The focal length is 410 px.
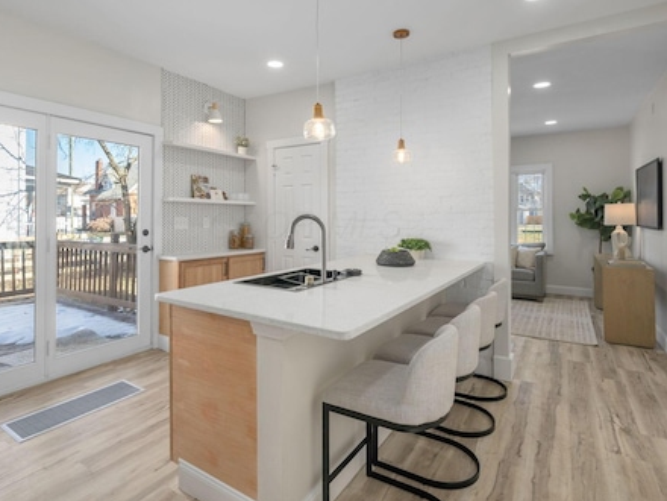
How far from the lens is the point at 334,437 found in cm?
196

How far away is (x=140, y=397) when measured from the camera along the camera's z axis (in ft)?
9.51

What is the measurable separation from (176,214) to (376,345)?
2660mm

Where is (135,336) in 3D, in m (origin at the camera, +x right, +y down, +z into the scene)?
(-1.86, 0.80, 3.76)

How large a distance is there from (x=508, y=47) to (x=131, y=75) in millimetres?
3270

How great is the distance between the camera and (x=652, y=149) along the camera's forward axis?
15.7ft

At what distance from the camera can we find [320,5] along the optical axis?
271 centimetres

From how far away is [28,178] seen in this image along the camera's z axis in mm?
2884

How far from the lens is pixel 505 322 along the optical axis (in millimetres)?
3429

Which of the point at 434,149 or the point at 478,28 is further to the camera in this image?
the point at 434,149

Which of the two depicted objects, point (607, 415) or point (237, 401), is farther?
point (607, 415)

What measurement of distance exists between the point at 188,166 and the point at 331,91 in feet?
5.64

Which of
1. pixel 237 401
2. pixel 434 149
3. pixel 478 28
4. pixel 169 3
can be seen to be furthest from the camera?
pixel 434 149

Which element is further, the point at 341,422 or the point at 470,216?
the point at 470,216

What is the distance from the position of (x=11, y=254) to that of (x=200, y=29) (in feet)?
7.21

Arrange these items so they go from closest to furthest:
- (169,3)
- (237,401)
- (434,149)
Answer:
(237,401) → (169,3) → (434,149)

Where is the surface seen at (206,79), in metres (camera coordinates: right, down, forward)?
(-1.36, -1.82, 4.15)

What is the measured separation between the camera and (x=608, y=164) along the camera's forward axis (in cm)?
677

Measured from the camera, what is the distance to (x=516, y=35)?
10.7 feet

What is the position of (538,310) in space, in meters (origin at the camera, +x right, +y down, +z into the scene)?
(2.79, 0.80, 5.91)

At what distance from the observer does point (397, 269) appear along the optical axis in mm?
3034

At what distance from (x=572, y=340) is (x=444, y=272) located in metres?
2.53

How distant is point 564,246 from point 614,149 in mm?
1697
